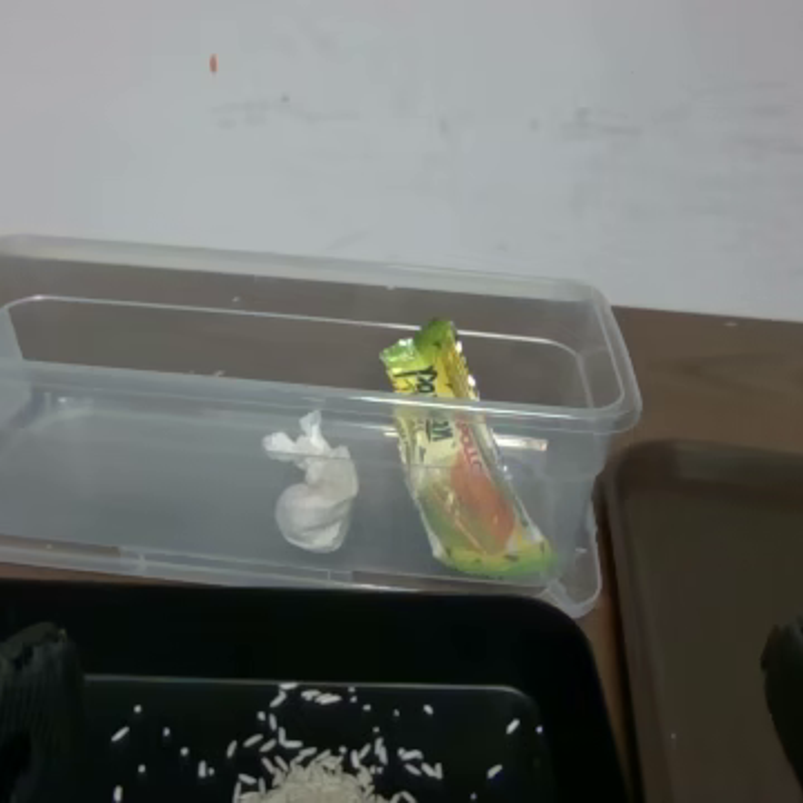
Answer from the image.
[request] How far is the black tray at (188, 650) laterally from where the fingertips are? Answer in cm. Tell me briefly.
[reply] Around 8.6 centimetres left.
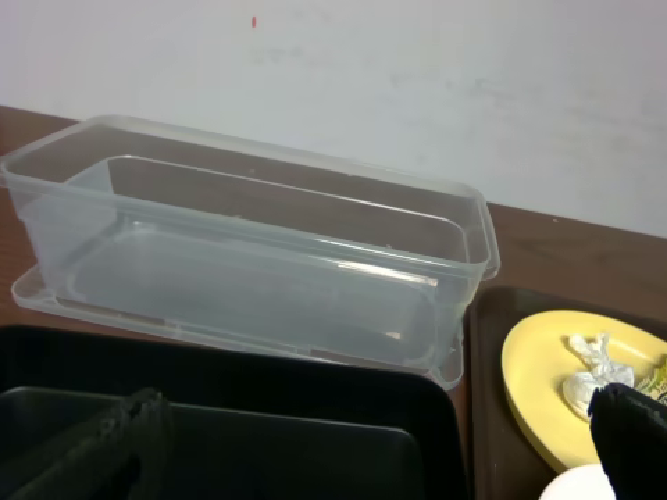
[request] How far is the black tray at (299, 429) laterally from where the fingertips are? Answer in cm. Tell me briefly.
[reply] Around 4.7 centimetres left.
